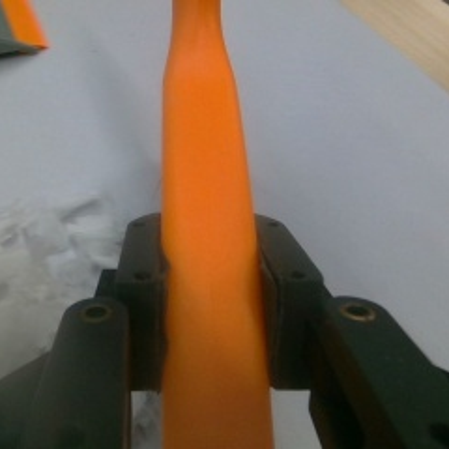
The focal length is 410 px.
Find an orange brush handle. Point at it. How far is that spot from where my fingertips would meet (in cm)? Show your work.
Where the fingertips would meet: at (199, 247), depth ≈ 11.2 cm
Orange brush handle: at (216, 397), depth ≈ 7.4 cm
Forward = object depth - fingertip depth = 7.4 - 11.2 = -3.8 cm
Right of the fingertips ≈ 0.0 cm
Down from the fingertips ≈ 2.5 cm
Straight-line distance = √(forward² + right² + down²) = √((-3.8)² + 0.0² + 2.5²) = 4.5 cm
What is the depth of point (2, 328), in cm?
14.0
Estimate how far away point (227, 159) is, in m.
0.094
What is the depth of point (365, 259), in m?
0.169
